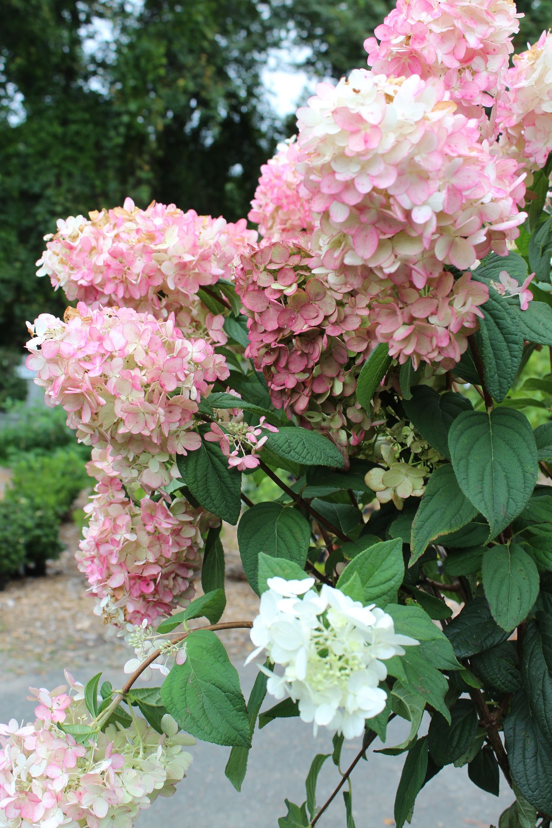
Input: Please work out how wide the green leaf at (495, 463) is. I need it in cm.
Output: 5.4
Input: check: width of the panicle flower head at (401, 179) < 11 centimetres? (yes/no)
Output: No.
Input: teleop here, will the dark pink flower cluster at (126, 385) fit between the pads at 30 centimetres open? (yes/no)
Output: Yes.
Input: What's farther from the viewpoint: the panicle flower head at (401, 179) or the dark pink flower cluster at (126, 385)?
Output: dark pink flower cluster
